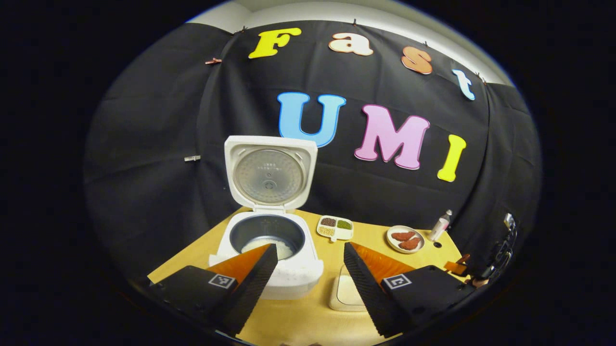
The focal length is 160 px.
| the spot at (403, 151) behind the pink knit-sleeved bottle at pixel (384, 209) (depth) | Can't see any pink knit-sleeved bottle |
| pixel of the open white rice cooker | (269, 230) |
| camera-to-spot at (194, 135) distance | 0.657 m |
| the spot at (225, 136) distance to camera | 0.723 m |
